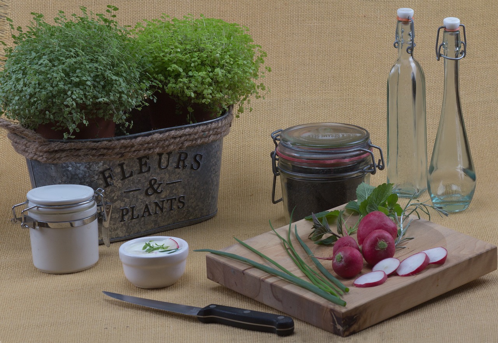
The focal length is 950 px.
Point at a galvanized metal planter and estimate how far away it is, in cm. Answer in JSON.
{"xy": [147, 184], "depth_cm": 121.0}
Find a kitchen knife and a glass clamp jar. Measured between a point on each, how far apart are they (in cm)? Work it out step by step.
Kitchen knife: at (220, 314), depth ≈ 100.1 cm
Glass clamp jar: at (321, 165), depth ≈ 119.1 cm
Offset across the image ≈ 19.8 cm
Depth offset = 119.1 - 100.1 = 19.0 cm
Distance = √(offset across the image² + depth offset²) = √(19.8² + 19.0²) = 27.4 cm
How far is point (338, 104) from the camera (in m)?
1.546
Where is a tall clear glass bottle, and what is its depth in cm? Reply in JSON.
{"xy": [451, 130], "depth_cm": 128.1}
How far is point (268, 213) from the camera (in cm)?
132.7
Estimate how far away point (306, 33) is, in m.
1.585
